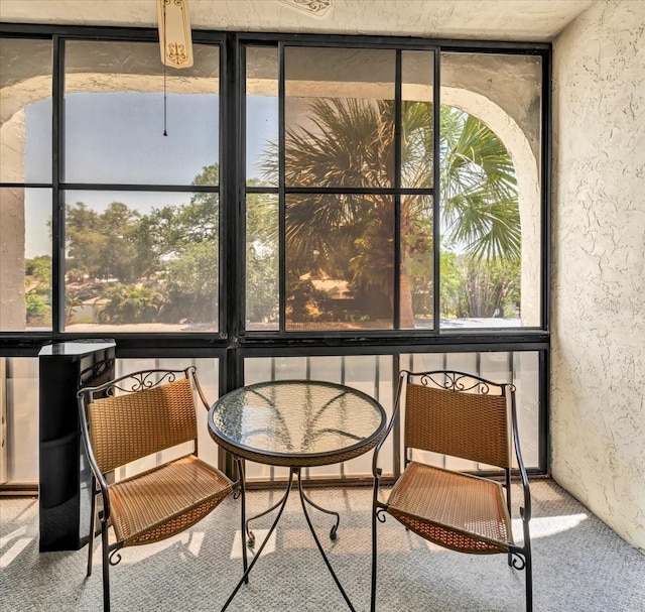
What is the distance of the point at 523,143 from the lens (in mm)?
2295

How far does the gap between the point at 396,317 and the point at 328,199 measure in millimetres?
838

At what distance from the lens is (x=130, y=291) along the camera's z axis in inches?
84.6

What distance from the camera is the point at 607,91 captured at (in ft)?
6.09

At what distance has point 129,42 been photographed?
2.11 meters

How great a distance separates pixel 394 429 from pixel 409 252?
111 centimetres

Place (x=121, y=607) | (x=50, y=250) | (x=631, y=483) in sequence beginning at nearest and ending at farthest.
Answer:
1. (x=121, y=607)
2. (x=631, y=483)
3. (x=50, y=250)

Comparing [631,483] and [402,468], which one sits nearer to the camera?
[631,483]

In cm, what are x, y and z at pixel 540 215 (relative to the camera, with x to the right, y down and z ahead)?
(141, -58, 230)

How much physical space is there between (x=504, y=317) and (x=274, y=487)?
183 cm

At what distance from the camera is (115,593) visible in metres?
1.51

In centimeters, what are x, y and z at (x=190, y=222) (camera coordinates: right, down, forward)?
(-80, -51, 216)

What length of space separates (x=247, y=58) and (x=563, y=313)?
8.10 ft

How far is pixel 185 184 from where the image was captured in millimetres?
2150

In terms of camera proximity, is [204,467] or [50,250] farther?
[50,250]

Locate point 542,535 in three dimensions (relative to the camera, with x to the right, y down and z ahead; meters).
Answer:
(1.13, 1.18, 1.83)

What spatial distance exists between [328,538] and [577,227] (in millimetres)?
2203

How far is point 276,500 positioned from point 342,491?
402 mm

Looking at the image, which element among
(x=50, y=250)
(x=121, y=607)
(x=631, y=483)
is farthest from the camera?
(x=50, y=250)

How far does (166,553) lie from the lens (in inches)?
67.5

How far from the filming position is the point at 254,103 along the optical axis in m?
2.16

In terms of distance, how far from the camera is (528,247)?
7.60 feet

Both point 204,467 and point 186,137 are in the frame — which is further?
point 186,137
